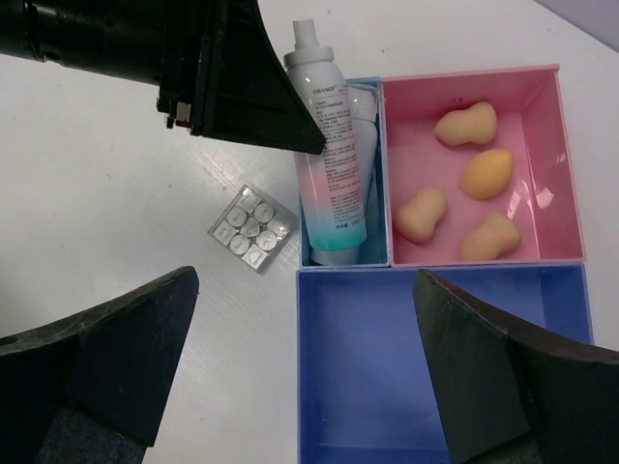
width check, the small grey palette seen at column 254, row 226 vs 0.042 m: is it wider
Yep.
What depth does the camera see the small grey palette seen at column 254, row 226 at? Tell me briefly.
Around 0.390 m.
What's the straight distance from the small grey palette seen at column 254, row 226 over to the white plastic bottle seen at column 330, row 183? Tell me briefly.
About 0.148 m.
